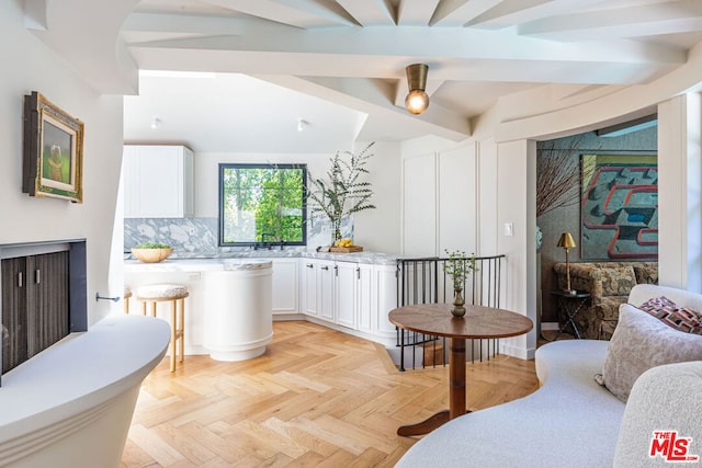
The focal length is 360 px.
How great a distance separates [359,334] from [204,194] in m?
2.85

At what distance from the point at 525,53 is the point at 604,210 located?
330cm

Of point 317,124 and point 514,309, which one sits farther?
point 317,124

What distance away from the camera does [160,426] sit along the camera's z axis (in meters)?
2.21

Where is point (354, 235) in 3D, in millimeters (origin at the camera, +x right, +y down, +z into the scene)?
(52, 15, 4914)

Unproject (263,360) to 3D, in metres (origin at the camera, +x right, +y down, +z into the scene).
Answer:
(-0.81, 1.17, 3.35)

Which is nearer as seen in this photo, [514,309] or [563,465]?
[563,465]

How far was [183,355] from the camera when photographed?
331 cm

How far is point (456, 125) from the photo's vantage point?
150 inches

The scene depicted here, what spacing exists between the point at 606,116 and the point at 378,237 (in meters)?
2.82

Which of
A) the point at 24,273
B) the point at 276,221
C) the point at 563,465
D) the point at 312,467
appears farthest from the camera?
the point at 276,221

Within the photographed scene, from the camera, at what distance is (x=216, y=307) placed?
10.8 feet

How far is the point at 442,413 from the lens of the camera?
2.16 metres

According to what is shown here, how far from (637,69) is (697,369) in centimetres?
222

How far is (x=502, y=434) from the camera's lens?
4.46 ft

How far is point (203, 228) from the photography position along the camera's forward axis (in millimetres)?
4984

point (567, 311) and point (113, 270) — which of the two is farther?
point (567, 311)

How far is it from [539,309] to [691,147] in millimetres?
2214

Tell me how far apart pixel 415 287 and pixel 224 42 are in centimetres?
268

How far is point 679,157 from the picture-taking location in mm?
2289

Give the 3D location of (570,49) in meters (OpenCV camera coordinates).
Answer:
(1.28, -1.07, 2.10)

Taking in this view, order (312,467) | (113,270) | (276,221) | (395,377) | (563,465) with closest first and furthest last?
(563,465) < (312,467) < (113,270) < (395,377) < (276,221)

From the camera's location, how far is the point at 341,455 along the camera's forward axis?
1.92 metres
